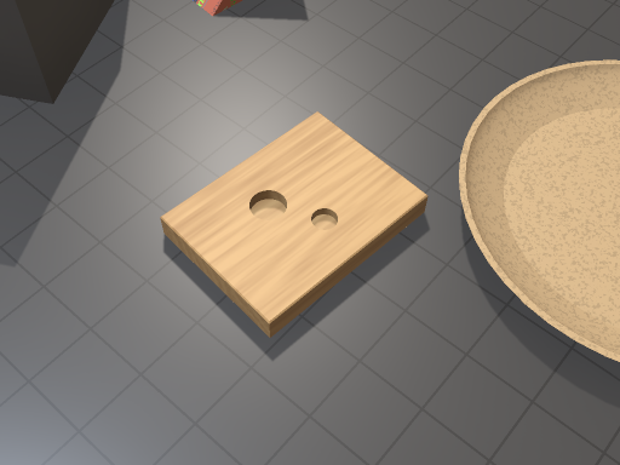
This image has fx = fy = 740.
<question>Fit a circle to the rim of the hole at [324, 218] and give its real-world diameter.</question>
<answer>0.9 cm</answer>
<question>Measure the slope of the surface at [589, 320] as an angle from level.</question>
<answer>23°</answer>
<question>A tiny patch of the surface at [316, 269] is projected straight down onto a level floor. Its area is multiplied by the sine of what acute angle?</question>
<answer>90°</answer>
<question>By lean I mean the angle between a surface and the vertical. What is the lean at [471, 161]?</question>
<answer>52°</answer>
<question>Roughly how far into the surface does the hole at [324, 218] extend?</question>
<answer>0.4 cm</answer>
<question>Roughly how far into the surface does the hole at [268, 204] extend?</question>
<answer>0.5 cm</answer>
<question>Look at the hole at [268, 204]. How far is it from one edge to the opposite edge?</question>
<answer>1.3 cm</answer>
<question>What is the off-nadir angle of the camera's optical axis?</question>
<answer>36°</answer>
